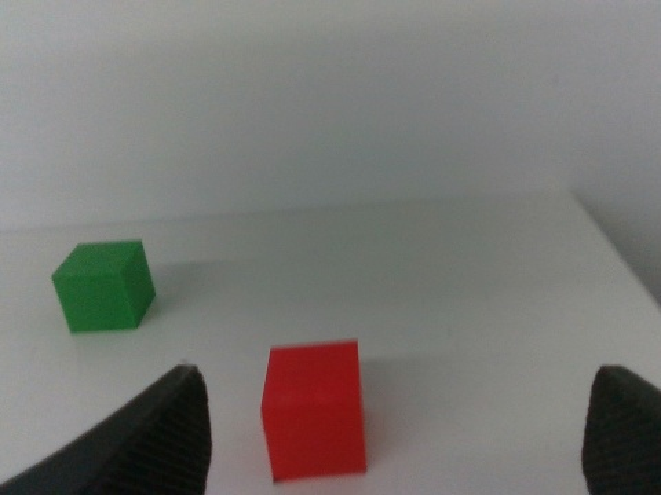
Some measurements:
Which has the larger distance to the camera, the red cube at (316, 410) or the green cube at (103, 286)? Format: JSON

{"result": "green cube"}

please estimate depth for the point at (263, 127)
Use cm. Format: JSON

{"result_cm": 59.9}

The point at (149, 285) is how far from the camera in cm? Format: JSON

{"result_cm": 49.8}

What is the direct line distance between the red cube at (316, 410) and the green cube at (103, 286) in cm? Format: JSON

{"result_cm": 22.5}

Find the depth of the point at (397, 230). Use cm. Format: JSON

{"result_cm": 58.0}

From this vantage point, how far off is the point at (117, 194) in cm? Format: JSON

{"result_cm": 63.1}

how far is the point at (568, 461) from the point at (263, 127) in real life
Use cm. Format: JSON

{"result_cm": 40.2}

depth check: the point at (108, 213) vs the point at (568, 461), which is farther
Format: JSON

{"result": "point at (108, 213)"}

